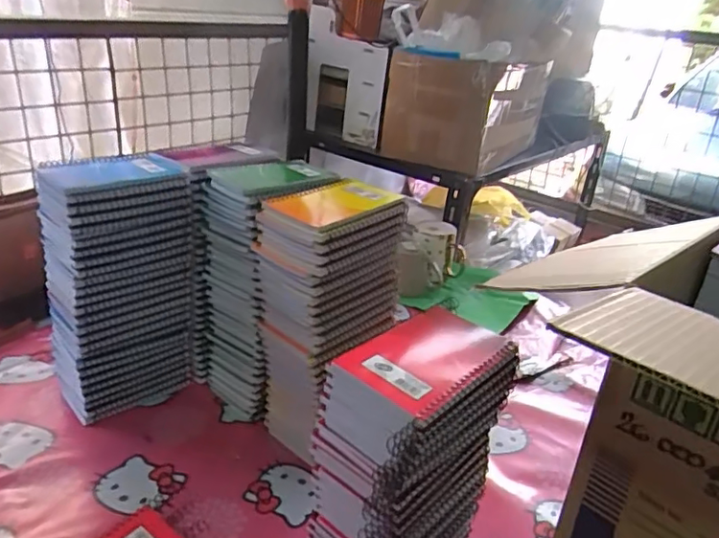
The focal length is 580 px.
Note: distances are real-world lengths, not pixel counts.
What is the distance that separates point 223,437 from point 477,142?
709 millimetres

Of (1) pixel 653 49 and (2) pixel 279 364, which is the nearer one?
(2) pixel 279 364

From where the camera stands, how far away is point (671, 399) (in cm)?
41.8

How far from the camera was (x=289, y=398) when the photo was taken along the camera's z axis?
0.651 meters

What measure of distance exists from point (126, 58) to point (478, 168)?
697mm

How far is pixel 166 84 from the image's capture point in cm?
114.4

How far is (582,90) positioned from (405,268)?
2.784ft

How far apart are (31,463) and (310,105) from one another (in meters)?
0.945

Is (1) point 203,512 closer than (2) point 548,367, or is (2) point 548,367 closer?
(1) point 203,512

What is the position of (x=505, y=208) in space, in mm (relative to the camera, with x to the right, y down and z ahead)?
(403, -168, 1600)

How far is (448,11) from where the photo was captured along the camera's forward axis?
1.147m

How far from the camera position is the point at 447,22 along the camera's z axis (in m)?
1.124

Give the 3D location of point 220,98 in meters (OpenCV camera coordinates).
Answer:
(-0.299, -0.369, 1.251)

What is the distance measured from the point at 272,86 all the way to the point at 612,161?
113.7 cm

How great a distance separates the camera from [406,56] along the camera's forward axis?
1.098 m

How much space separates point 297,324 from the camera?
23.05 inches

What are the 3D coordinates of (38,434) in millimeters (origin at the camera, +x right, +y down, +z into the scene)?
(-360, 185, 651)

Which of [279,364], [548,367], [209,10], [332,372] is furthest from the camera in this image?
[209,10]

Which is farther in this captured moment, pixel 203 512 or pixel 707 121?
pixel 707 121

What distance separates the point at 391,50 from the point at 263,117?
0.364 metres

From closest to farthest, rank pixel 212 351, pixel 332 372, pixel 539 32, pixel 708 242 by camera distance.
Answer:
pixel 332 372, pixel 708 242, pixel 212 351, pixel 539 32

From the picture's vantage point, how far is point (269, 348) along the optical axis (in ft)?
2.109

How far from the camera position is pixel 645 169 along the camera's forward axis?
71.03 inches
